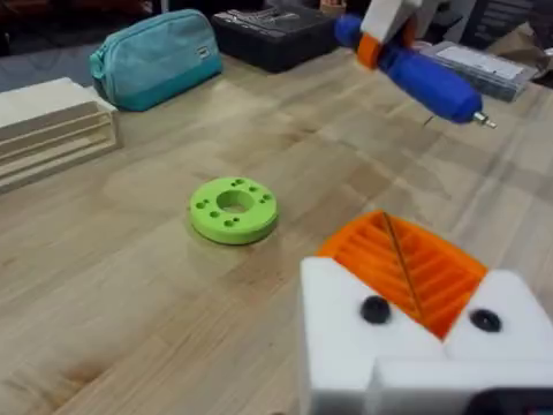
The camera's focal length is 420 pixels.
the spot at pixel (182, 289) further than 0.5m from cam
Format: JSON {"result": false}
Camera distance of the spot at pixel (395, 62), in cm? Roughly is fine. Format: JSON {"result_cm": 44}
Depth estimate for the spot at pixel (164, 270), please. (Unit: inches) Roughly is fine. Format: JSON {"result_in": 15}
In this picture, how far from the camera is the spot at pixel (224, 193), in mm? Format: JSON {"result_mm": 435}
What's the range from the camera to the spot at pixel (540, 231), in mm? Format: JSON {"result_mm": 468}
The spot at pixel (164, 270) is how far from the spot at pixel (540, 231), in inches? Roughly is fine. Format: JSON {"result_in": 16}
